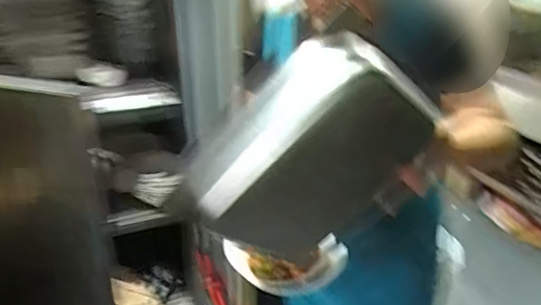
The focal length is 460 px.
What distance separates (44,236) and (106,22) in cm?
70.3

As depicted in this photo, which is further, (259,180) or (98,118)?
(98,118)

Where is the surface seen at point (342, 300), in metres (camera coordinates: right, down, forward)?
(0.148, 0.302, 0.951)

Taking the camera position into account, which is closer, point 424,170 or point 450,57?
point 424,170

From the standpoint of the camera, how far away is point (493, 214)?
2.240 meters

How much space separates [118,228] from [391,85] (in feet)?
3.816

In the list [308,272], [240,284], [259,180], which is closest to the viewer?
[259,180]

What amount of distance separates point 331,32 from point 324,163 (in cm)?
15.2

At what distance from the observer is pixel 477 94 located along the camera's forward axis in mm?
711

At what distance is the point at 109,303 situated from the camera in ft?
3.332

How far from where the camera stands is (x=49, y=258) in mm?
971

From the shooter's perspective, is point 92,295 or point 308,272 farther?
point 92,295

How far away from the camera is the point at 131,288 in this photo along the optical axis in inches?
60.84

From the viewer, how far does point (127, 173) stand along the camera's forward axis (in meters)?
1.377

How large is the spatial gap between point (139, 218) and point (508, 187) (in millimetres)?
1659

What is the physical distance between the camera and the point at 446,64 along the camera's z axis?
2.604 feet

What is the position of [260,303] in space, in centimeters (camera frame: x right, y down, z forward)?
(-3.6, 55.9, 172.3)

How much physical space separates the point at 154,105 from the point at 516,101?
1.882 m

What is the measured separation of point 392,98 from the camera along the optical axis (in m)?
0.512

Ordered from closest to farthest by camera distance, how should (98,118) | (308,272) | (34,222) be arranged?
(308,272) < (34,222) < (98,118)

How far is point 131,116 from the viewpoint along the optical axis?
1.221 metres

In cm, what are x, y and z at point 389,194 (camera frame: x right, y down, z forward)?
(15.5, 5.4, 60.1)

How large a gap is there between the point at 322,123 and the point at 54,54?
0.909 m
